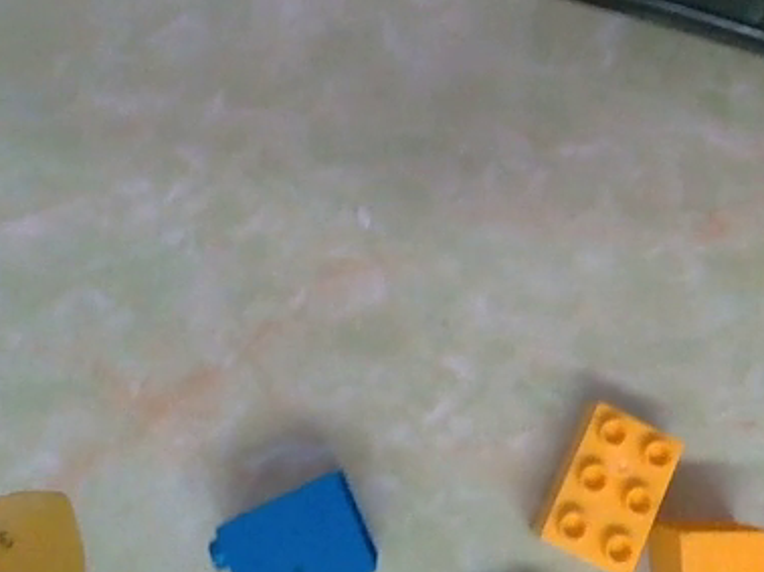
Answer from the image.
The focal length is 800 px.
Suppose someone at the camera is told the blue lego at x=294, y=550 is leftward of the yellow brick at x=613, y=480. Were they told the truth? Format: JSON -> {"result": "yes"}
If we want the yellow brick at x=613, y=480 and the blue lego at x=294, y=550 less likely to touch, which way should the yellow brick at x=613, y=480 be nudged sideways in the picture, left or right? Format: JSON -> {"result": "right"}
